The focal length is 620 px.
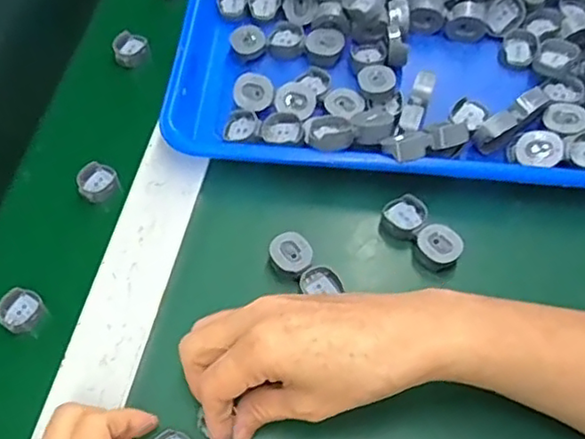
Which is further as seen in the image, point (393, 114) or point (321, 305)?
point (393, 114)

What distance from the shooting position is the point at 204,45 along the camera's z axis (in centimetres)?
49.3

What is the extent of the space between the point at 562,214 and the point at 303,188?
0.17 m

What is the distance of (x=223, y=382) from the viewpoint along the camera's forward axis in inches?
12.30

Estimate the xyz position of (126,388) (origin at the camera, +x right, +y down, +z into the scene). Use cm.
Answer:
(-10.1, 10.3, 36.4)

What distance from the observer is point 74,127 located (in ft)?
1.59

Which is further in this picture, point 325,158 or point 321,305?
point 325,158

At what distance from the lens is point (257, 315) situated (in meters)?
0.31

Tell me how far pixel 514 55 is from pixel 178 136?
25.2 centimetres

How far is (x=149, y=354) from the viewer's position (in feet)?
1.24

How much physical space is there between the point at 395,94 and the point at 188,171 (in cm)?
15.5

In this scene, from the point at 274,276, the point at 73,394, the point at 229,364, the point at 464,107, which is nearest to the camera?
the point at 229,364

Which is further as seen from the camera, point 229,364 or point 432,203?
point 432,203

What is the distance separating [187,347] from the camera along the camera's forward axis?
33.9 cm

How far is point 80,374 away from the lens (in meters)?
0.37

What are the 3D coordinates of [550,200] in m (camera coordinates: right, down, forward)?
(0.170, -0.011, 0.439)

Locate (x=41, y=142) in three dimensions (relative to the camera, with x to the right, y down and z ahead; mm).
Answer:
(-195, -59, 477)

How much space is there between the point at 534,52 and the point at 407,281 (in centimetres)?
19.8

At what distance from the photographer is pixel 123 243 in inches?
16.52

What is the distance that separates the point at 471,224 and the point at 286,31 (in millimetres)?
204

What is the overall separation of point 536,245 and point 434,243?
0.220 ft

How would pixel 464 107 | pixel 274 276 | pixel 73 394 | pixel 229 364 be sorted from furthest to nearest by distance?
pixel 464 107 → pixel 274 276 → pixel 73 394 → pixel 229 364

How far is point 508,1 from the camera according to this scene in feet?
1.61
